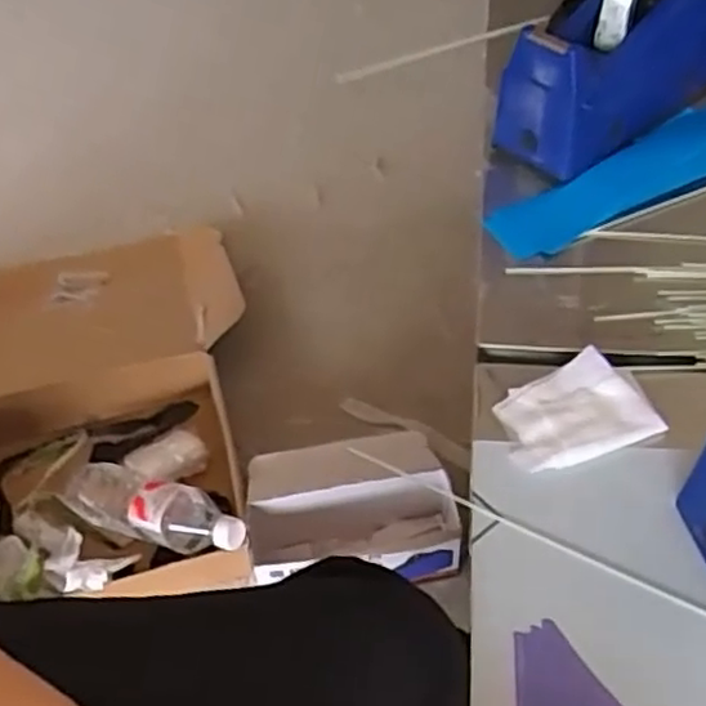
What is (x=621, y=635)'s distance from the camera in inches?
14.81

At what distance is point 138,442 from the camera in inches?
39.22

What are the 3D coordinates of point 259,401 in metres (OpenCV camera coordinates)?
(-0.117, 0.061, 1.059)

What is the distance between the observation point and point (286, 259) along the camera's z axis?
1242 millimetres

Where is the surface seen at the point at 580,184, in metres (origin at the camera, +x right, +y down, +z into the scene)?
(0.159, -0.117, 0.583)

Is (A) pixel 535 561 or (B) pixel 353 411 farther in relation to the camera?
(B) pixel 353 411

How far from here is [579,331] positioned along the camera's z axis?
0.501m

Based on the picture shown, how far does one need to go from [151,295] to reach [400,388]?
1.225ft

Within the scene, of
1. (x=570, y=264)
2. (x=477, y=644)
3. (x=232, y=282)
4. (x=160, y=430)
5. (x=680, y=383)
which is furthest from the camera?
(x=232, y=282)

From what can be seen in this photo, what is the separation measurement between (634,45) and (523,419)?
279 millimetres

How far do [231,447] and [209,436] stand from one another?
0.041 metres

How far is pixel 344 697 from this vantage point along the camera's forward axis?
0.335 m

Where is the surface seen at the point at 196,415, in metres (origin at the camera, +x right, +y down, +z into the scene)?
(-0.185, 0.074, 0.997)

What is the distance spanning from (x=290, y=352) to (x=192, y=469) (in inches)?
8.49

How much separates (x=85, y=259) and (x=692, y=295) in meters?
0.967

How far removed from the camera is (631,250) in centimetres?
54.6

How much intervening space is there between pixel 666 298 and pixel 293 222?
0.865 m

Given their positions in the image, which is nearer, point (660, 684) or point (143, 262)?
point (660, 684)

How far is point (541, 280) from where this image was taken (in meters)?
0.536

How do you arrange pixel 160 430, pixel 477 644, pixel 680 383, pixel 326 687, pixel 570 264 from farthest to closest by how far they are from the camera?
pixel 160 430 > pixel 570 264 > pixel 680 383 > pixel 477 644 > pixel 326 687

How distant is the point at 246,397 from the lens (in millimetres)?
1065

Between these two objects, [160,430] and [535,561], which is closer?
[535,561]

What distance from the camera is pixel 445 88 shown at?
1.335m
